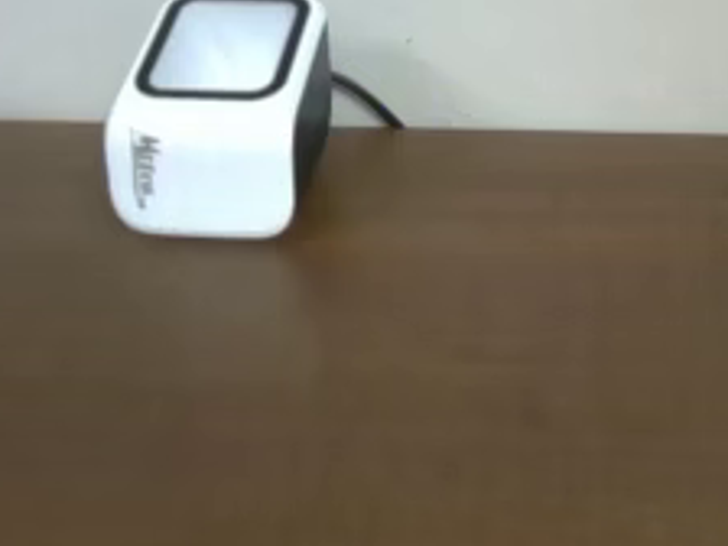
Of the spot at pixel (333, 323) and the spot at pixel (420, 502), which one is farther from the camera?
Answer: The spot at pixel (333, 323).
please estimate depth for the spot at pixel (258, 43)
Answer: Roughly 21.1 in.
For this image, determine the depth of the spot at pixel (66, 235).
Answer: Roughly 21.2 in.
